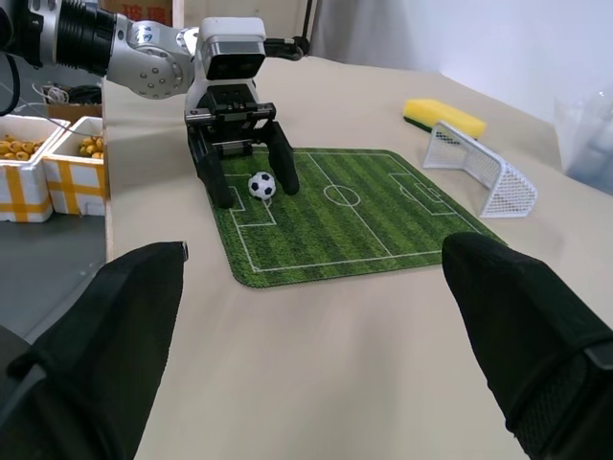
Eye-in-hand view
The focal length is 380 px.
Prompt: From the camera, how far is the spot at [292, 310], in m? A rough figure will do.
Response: 0.22

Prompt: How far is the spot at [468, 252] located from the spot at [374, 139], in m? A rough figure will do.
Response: 0.43

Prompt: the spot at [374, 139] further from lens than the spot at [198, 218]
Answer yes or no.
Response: Yes.

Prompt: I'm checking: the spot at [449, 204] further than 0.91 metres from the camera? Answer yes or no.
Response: No.

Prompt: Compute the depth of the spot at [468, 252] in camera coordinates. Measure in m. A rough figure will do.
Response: 0.09

